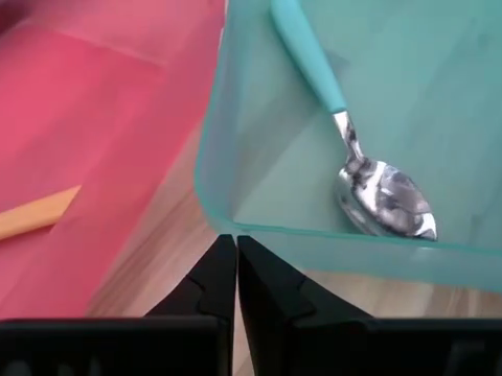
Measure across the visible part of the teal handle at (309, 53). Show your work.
Physical size ≈ 1.7 cm
Edge pixels: (296, 61), (321, 48)
Size in pixels = √((321 - 296)² + (61 - 48)²) = 28 px
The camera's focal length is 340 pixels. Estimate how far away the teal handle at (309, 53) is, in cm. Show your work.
Distance = focal length · physical size / size in pixels = 340 · 1.7 / 28 = 20.6 cm
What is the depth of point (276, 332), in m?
0.065
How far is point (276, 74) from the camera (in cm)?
21.4
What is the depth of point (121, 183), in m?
0.185
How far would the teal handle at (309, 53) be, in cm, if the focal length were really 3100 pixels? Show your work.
Distance = focal length · physical size / size in pixels = 3100 · 1.7 / 28 = 188.2 cm
